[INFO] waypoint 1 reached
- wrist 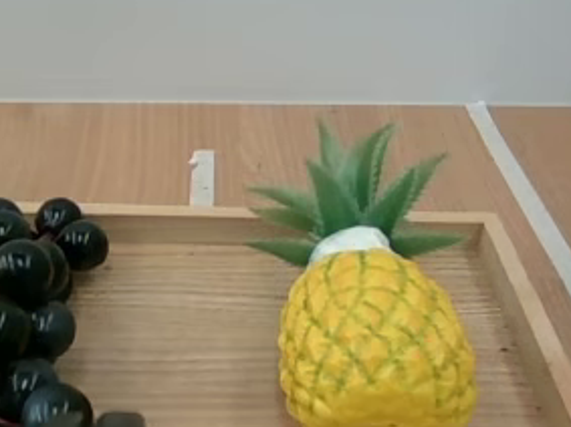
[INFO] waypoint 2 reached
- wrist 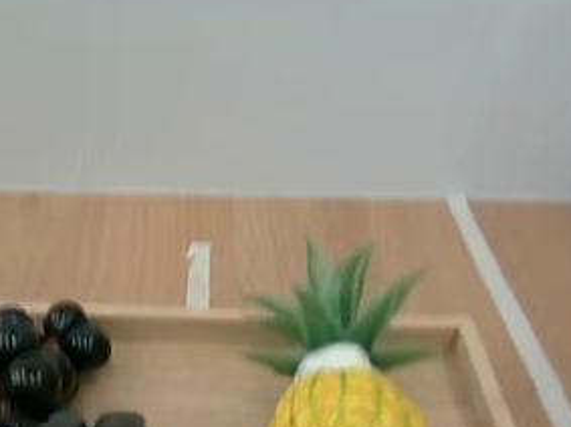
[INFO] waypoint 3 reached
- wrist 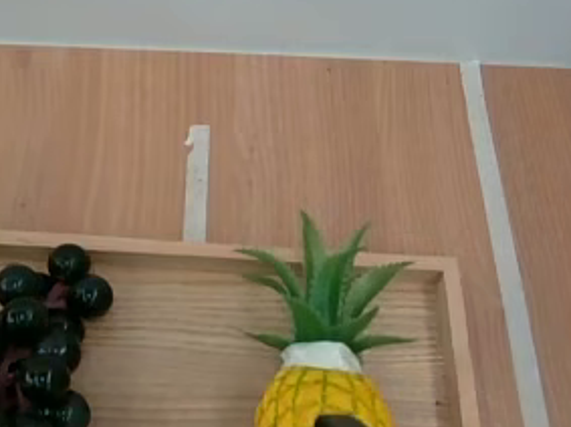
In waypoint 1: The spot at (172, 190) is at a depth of 0.40 m.
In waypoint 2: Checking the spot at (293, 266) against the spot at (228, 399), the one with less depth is the spot at (228, 399).
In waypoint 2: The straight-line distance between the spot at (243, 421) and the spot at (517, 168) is 0.27 m.
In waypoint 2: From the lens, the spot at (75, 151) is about 0.48 m away.
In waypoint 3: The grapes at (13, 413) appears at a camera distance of 0.30 m.
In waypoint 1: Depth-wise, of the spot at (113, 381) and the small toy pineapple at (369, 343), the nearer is the small toy pineapple at (369, 343).
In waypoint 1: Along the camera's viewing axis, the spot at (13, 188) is 0.39 m out.
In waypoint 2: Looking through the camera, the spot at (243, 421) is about 0.33 m away.
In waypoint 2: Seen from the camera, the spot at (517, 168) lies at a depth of 0.51 m.
